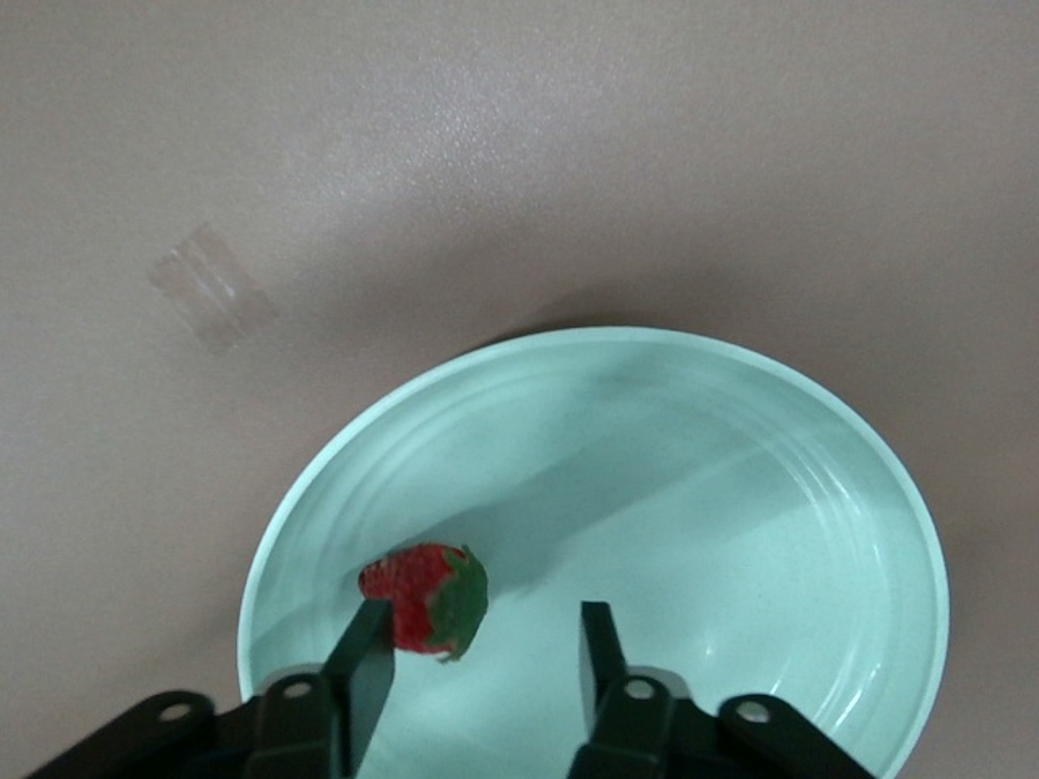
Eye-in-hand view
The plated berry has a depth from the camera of 16.8cm.
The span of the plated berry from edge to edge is 3.6cm.
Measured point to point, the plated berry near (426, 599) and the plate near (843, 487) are 12.0cm apart.
